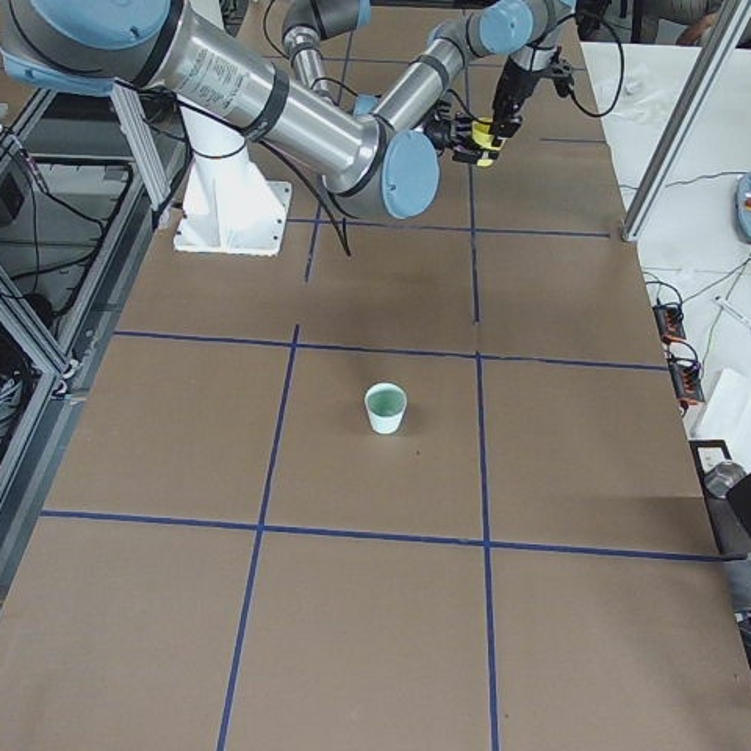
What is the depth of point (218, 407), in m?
1.16
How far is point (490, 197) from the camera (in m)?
1.54
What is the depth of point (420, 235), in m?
1.46
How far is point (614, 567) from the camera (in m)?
0.98
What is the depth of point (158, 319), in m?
1.30
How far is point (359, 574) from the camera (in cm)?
97.7
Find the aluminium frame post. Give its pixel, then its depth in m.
(731, 25), 1.014 m
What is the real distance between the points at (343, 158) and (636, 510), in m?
0.79
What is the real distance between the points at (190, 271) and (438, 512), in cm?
81.5
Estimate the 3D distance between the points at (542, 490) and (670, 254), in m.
0.88
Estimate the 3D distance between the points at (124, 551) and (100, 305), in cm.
165.5
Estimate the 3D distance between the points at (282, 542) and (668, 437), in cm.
76.2
